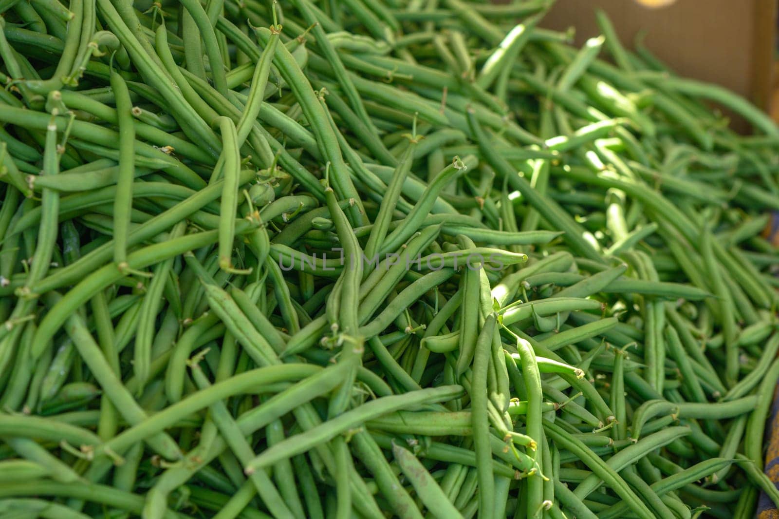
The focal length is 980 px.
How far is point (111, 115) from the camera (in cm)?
52.4
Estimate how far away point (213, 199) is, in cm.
51.6
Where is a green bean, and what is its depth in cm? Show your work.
Position in the image: (349, 423)
Opposite edges: (246, 465), (458, 386)
Span in the image = sqrt((458 - 246)**2 + (465 - 386)**2) = 226 px
True span ~ 11.0 cm
Depth = focal length * true span / span in the image = 980 * 11.0 / 226 = 47.7 cm
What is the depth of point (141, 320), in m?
0.493
